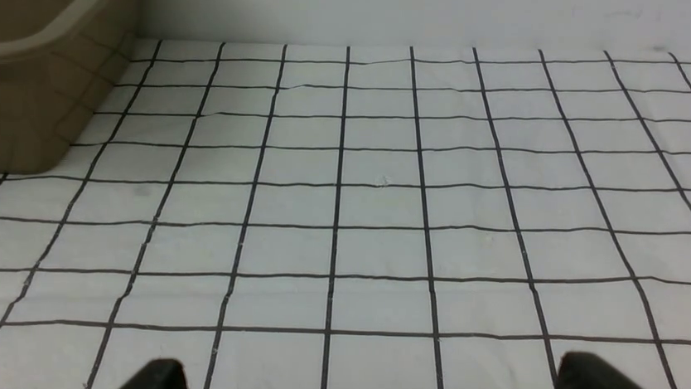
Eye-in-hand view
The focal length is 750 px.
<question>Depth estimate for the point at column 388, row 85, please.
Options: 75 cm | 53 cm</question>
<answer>53 cm</answer>
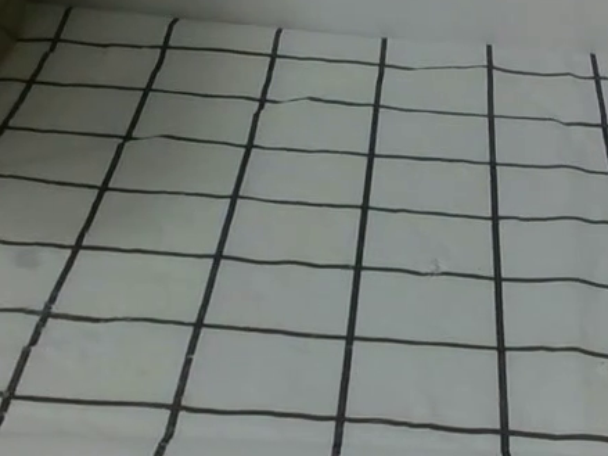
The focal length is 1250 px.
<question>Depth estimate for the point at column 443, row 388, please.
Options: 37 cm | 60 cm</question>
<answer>37 cm</answer>
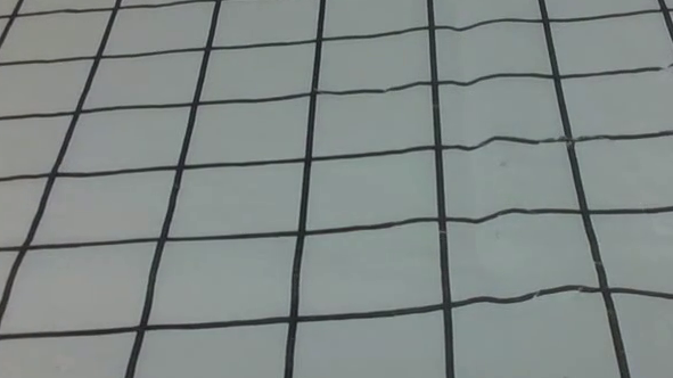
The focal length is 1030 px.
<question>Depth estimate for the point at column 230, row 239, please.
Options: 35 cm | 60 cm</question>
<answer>35 cm</answer>
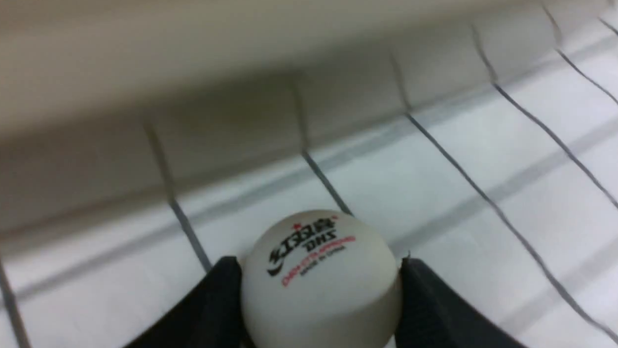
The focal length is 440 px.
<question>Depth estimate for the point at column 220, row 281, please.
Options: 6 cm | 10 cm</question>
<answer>10 cm</answer>
